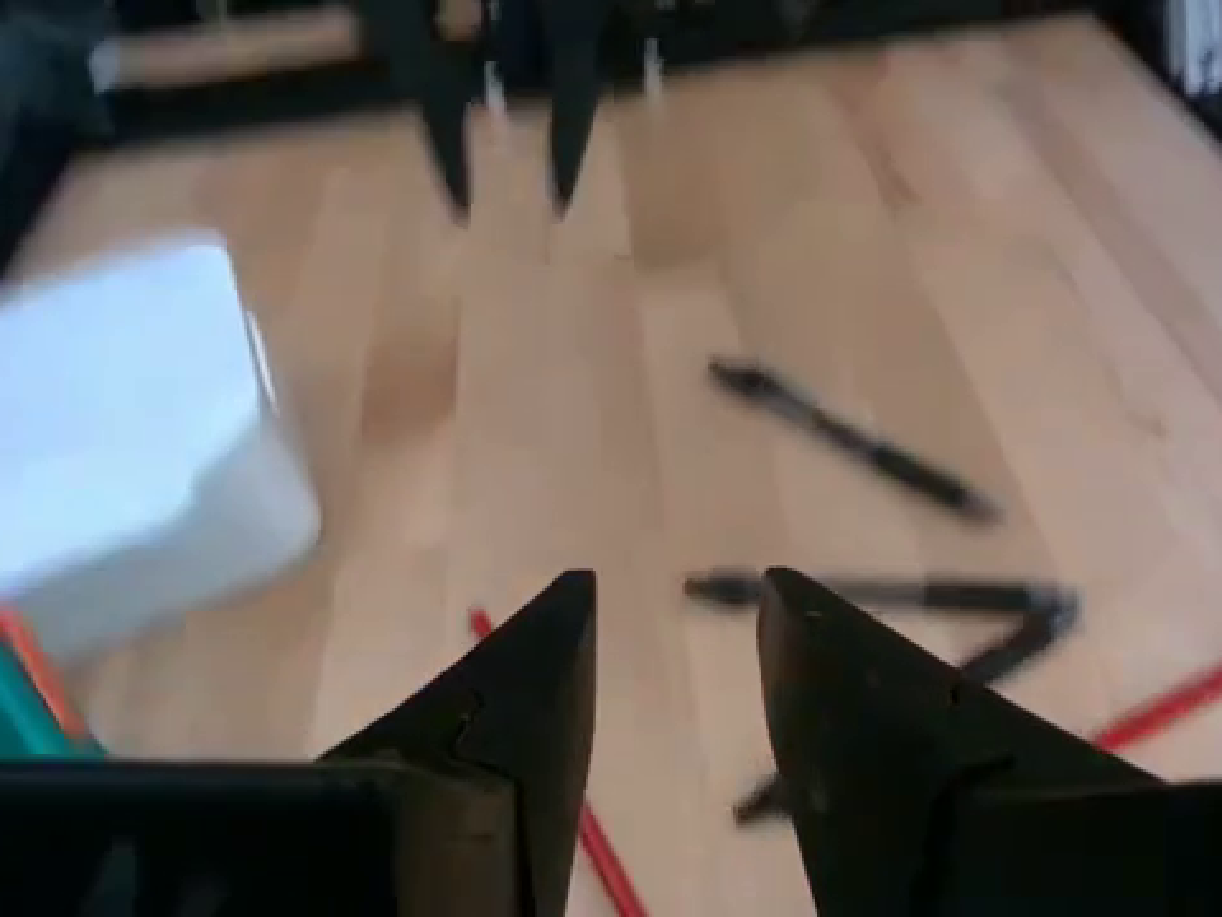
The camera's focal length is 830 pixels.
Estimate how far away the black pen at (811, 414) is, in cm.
36.0
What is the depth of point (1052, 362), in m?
0.371
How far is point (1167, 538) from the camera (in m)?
0.311
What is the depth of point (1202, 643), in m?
0.286
